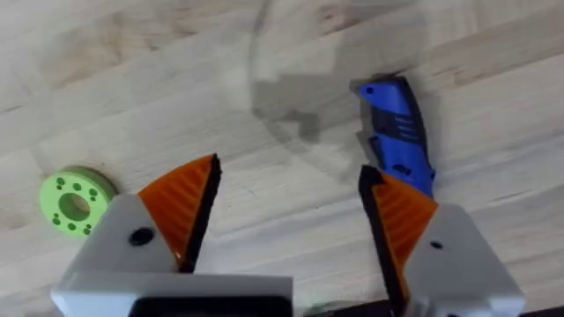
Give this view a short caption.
Gripper above two objects on a wooden surface
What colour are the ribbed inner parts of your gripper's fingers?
Orange
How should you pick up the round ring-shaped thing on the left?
Lower the open fingers around its outer rim and close them gently.
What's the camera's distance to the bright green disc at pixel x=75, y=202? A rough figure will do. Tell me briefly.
The range from the camera to the bright green disc at pixel x=75, y=202 is 39cm.
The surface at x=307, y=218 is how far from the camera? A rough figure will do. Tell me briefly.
From where the picture was taken, the surface at x=307, y=218 is about 38cm away.
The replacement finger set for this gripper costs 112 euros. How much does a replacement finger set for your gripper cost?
112 euros
